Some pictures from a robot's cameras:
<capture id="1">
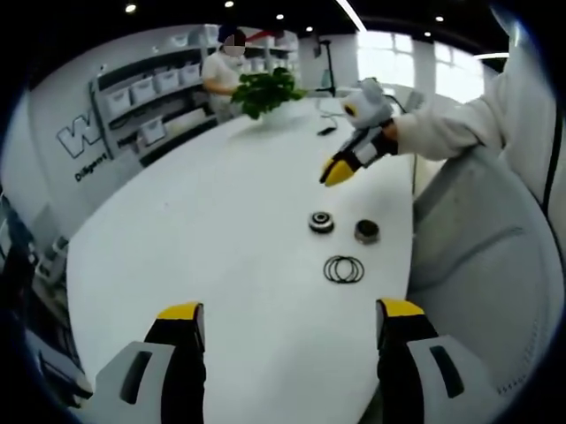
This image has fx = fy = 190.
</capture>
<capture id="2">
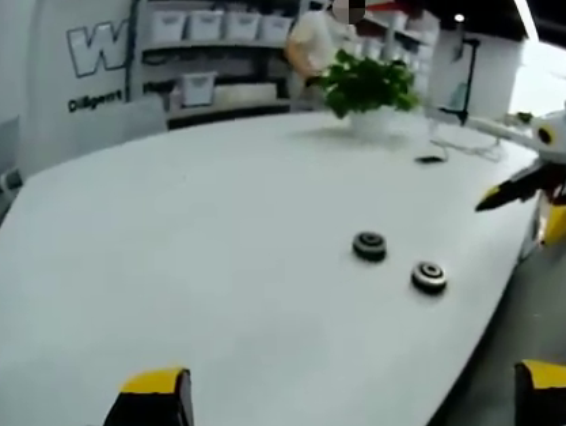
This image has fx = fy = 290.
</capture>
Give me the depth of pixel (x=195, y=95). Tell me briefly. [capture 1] About 2178mm.
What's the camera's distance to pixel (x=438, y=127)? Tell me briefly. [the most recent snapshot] Looks like 1401mm.
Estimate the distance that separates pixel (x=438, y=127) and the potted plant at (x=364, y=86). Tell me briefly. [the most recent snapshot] That's roughly 843mm.
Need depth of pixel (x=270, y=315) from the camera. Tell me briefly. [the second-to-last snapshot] Roughly 219mm from the viewpoint.
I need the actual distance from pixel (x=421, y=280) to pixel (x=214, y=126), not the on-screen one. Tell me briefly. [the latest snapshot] 1047mm or so.
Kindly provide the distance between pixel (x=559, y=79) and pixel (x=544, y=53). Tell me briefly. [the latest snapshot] About 519mm apart.
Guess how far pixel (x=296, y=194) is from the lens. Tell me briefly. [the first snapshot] Depth: 404mm.
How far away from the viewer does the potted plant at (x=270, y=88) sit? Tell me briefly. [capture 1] Looks like 676mm.
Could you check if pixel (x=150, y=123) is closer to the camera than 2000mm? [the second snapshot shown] Yes
